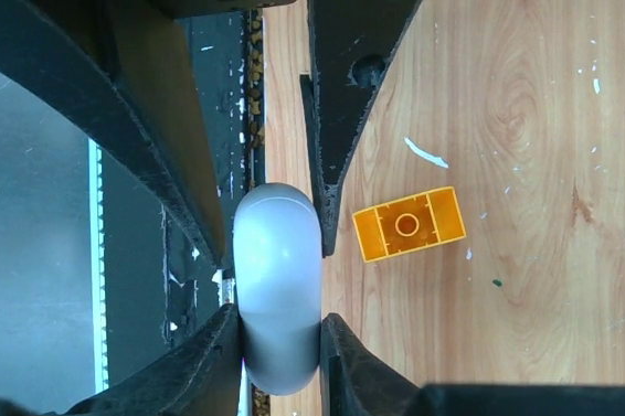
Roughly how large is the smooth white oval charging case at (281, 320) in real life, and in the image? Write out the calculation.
Actual size ≈ 6.1 cm
Endpoints: (272, 184), (287, 395)
Apparent size = √((287 − 272)² + (395 − 184)²) = 212 px
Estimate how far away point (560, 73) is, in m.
0.29
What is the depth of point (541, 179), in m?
0.29
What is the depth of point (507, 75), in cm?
29.5
